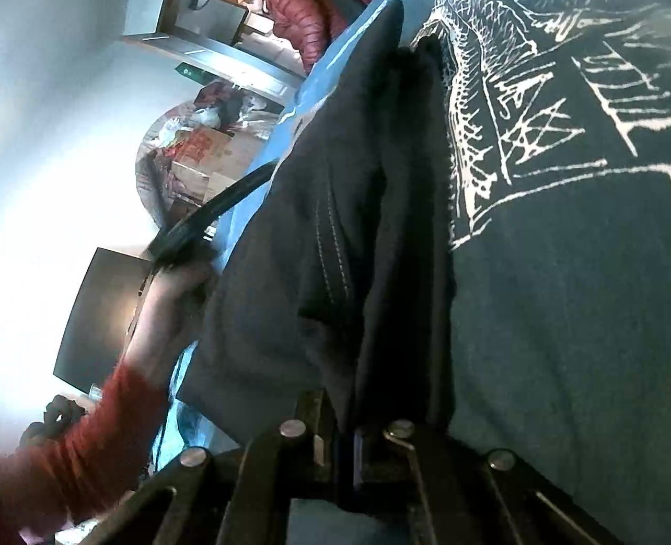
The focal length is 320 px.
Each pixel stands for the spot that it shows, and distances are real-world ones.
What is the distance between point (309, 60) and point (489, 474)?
5.154 ft

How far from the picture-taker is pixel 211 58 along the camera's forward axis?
1.749 meters

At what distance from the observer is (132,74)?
1.670 meters

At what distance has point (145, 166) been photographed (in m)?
1.569

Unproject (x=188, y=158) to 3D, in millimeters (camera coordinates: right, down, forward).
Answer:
(-786, -615, 1525)

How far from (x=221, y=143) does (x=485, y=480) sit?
1.849m

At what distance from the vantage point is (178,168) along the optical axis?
59.84 inches

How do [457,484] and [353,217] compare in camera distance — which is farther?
[353,217]

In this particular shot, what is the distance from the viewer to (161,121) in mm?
1619

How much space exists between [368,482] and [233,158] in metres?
1.772

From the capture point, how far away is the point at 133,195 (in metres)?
1.614

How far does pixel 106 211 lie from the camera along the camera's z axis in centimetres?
153.4

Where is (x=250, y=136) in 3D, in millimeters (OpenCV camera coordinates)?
(-489, -779, 1686)

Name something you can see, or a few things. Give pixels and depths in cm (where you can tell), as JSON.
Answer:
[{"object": "red sleeve", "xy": [123, 416]}, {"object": "blue bedspread", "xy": [618, 270]}, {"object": "dark screen", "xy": [95, 322], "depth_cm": 135.6}, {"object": "dark garment", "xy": [336, 249]}]

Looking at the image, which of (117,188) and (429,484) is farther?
(117,188)

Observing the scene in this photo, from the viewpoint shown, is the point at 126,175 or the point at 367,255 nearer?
the point at 367,255

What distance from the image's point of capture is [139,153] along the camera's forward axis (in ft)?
5.185
